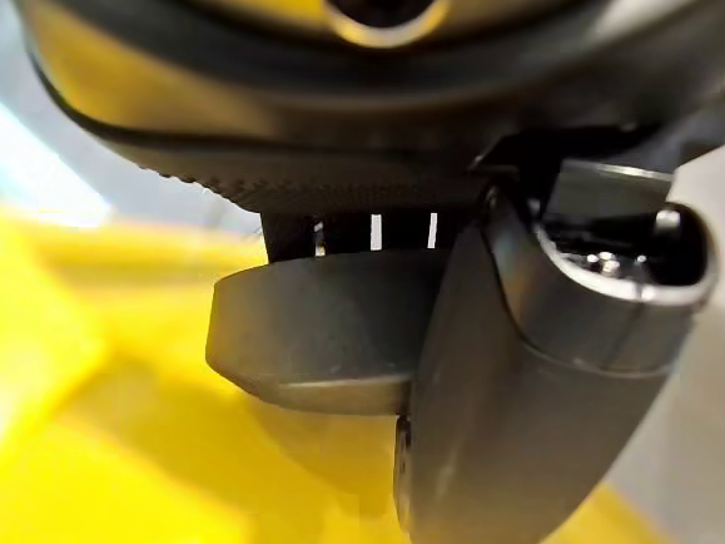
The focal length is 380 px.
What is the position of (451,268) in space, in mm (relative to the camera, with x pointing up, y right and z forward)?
(0, 16, 71)

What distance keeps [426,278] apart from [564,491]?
0.049 metres

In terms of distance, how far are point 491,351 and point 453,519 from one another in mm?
47

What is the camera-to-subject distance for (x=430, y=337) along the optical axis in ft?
0.250

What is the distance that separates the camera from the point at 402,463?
0.093 m

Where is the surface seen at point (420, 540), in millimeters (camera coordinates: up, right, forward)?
(-67, 14, 92)

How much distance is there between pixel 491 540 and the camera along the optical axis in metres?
0.084

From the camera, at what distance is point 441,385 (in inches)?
2.87

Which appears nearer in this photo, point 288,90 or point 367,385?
point 288,90

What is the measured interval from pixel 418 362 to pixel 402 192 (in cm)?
3.5

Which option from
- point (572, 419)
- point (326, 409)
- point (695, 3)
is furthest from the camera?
point (326, 409)

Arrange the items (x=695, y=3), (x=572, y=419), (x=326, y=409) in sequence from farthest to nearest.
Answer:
(x=326, y=409)
(x=572, y=419)
(x=695, y=3)

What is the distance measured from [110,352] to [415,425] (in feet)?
0.411

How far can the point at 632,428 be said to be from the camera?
0.062m

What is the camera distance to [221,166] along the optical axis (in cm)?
6.3

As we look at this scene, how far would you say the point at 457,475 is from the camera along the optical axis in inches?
2.99

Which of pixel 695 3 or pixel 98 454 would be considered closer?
pixel 695 3

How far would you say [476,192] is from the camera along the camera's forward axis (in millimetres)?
67

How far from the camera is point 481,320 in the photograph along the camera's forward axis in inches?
2.47

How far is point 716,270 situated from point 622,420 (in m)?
0.027

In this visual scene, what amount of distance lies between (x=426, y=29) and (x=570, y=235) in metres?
0.035

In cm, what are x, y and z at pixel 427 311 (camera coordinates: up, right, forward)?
(-0.9, 1.4, 8.0)

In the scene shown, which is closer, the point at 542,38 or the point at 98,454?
the point at 542,38
